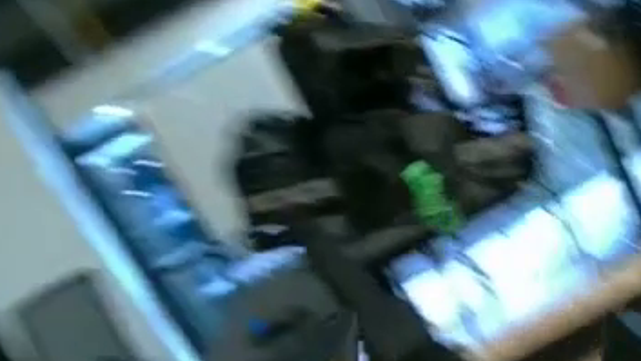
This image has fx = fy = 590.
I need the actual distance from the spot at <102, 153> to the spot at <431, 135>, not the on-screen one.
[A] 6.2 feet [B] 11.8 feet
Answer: [B]
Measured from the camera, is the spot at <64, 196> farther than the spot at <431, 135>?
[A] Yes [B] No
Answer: [A]
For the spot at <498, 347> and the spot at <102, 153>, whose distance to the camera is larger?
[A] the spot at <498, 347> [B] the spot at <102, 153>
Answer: [B]
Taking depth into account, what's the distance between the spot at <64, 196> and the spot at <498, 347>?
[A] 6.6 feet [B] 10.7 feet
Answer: [B]
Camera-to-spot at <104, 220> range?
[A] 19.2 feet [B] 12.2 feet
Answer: [B]
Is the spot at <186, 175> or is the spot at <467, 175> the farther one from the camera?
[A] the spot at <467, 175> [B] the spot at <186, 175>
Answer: [B]
